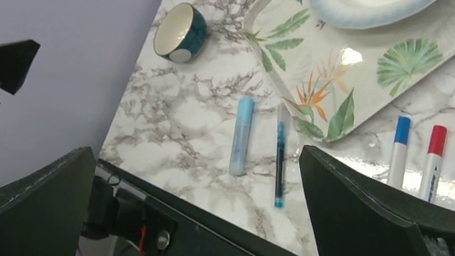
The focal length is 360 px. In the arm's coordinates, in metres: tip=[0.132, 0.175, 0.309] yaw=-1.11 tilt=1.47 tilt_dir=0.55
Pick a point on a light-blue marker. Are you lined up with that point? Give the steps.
Light-blue marker: pixel (247, 103)
Going straight down, the gripper lands at: (420, 251)
Error right in the picture ≈ -0.170 m
Error up in the picture ≈ 0.235 m
Picture right, in the arm's axes = (cos(yaw), sin(yaw)) = (cos(-1.11), sin(-1.11)) = (0.445, -0.896)
Picture up, in the arm's axes = (-sin(yaw), cos(yaw)) = (0.896, 0.445)
Move = error right · picture right + error up · picture up = -0.170 · (0.445, -0.896) + 0.235 · (0.896, 0.445) = (0.135, 0.257) m
Goal = tip + move = (0.132, 0.175) + (0.135, 0.257) = (0.267, 0.432) m
Distance to move = √(0.135² + 0.257²) = 0.290 m
Lined up (within 0.02 m)? 0.290 ≥ 0.02, so no
